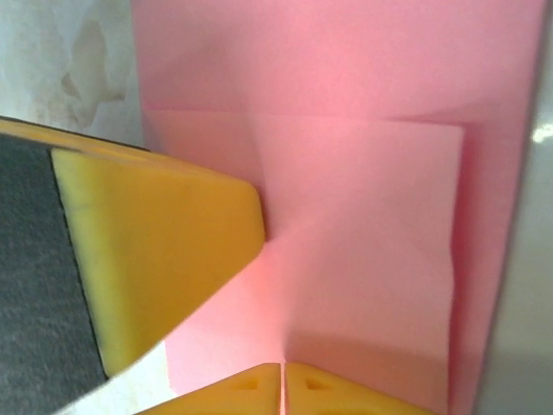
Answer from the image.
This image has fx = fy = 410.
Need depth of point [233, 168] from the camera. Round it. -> around 0.09 m
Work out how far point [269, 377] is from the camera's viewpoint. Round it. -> around 0.08 m
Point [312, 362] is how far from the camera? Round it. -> around 0.09 m
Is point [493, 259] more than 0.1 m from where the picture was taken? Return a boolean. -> false
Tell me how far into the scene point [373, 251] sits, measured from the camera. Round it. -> around 0.07 m
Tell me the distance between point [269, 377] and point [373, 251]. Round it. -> around 0.03 m
